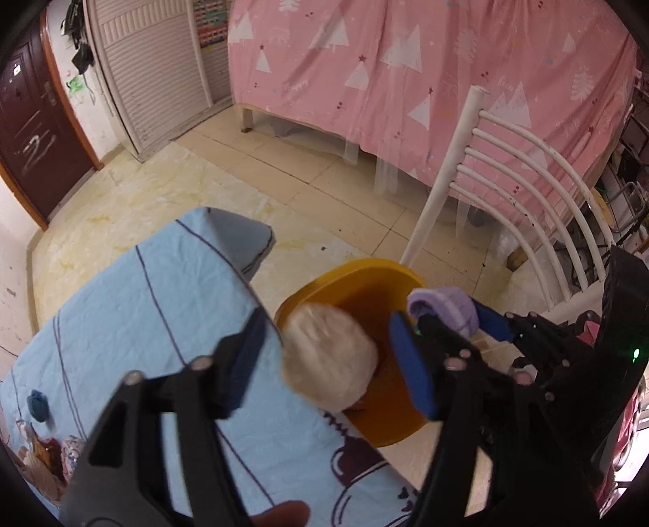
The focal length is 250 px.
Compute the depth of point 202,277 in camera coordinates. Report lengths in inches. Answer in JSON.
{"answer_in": 7.6}

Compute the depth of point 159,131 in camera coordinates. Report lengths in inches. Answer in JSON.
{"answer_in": 57.5}

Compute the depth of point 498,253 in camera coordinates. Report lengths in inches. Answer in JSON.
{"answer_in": 44.4}

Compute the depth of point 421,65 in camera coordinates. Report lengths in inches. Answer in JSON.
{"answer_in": 29.0}

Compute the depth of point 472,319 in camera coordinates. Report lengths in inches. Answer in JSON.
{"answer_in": 6.1}

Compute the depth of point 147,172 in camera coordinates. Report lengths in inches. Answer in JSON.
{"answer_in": 55.5}

